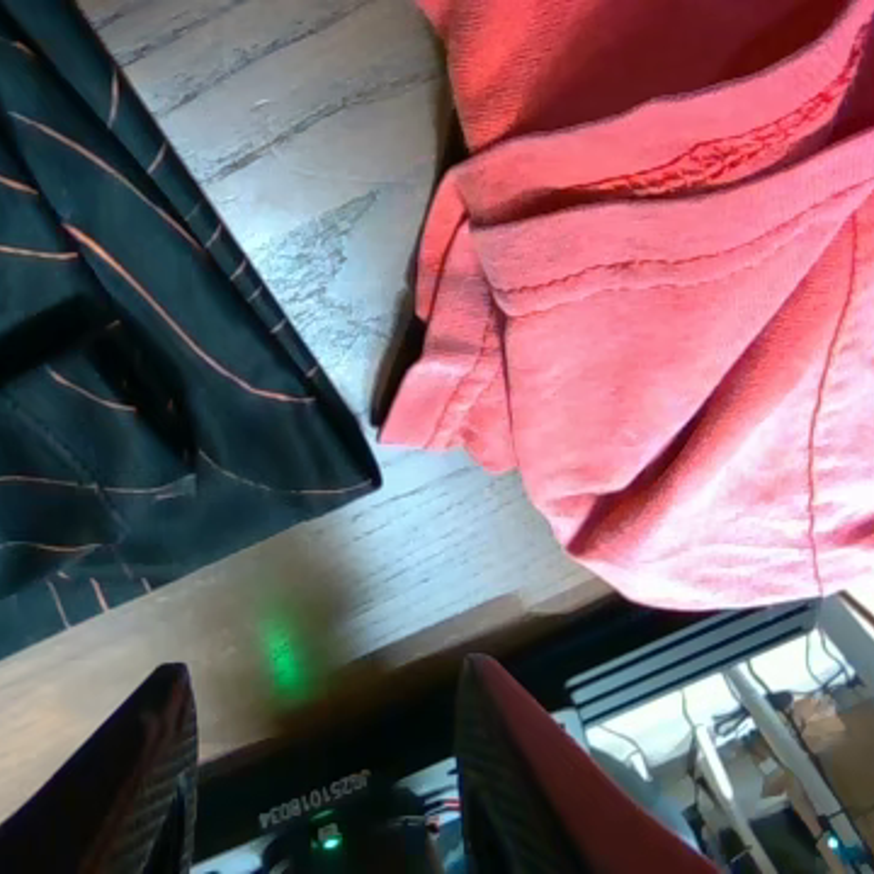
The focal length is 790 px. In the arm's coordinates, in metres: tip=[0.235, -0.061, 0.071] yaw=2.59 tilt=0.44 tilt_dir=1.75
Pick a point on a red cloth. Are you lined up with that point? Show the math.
Red cloth: pixel (761, 294)
Going straight down, the gripper lands at: (195, 334)
Offset right in the picture ≈ 0.088 m
Offset up in the picture ≈ 0.019 m
Picture right, in the arm's axes = (cos(yaw), sin(yaw)) = (cos(2.59), sin(2.59)) = (-0.852, 0.524)
Picture up, in the arm's axes = (-sin(yaw), cos(yaw)) = (-0.524, -0.852)
Move = offset right × picture right + offset up × picture up = 0.088 × (-0.852, 0.524) + 0.019 × (-0.524, -0.852) = (-0.085, 0.030) m
Goal = tip + move = (0.235, -0.061) + (-0.085, 0.030) = (0.150, -0.031) m
Distance to move = √((-0.085)² + 0.030²) = 0.090 m
Lined up (within 0.02 m)? 0.090 ≥ 0.02, so no
